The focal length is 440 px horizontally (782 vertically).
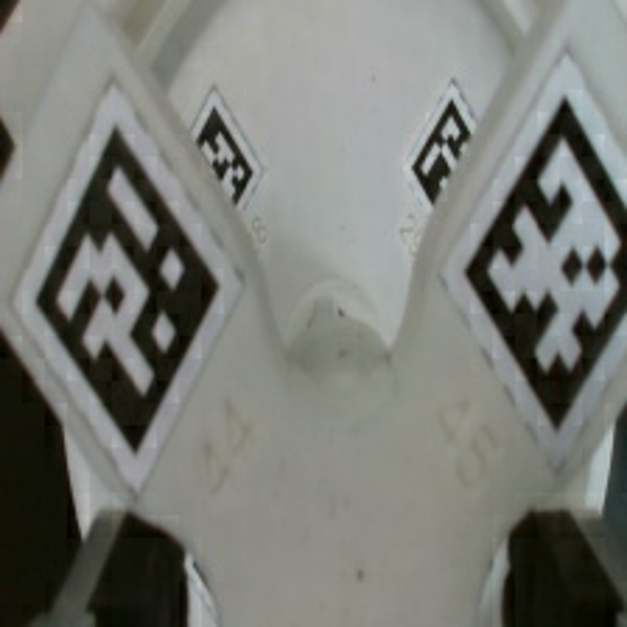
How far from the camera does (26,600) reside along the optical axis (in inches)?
7.38

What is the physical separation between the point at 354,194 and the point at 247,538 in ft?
0.37

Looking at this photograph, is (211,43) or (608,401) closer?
(608,401)

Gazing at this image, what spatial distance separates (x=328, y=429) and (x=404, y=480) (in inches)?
0.48

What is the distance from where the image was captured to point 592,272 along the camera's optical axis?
64mm

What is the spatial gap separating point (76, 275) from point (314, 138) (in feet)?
0.37

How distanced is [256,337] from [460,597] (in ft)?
0.12

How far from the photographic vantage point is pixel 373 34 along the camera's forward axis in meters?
0.16

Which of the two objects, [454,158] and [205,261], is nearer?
[205,261]

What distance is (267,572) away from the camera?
0.07 metres

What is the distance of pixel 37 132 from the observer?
0.208 feet

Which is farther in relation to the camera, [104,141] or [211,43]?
[211,43]

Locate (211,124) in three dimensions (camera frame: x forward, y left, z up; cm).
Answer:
(16.7, 4.0, 3.9)

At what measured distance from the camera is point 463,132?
0.544ft

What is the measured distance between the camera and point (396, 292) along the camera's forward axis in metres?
0.17

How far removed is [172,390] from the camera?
2.60 inches

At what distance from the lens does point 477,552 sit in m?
0.07

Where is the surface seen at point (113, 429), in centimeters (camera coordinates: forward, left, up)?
(6.7, 3.1, -1.0)

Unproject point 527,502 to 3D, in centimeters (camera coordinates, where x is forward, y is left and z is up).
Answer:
(6.6, -3.1, -1.6)
